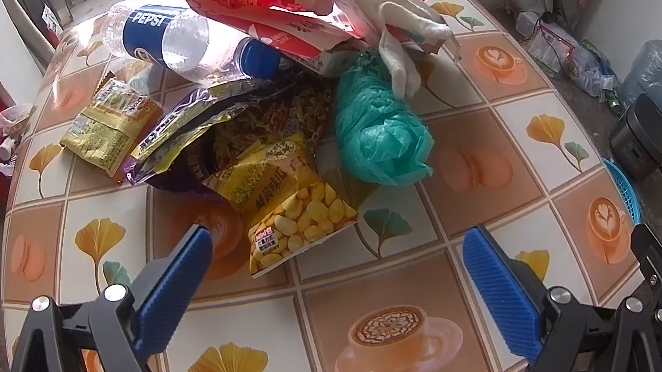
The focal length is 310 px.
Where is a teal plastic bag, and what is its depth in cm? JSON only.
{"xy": [376, 134], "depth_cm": 17.1}
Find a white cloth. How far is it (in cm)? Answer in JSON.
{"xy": [384, 9], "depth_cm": 20.6}
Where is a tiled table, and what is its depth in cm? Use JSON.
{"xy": [404, 339], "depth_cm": 14.7}
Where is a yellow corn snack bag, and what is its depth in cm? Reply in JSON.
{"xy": [292, 219], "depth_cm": 16.2}
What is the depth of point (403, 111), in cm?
18.4
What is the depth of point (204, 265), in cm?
9.4
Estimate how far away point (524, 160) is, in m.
0.216
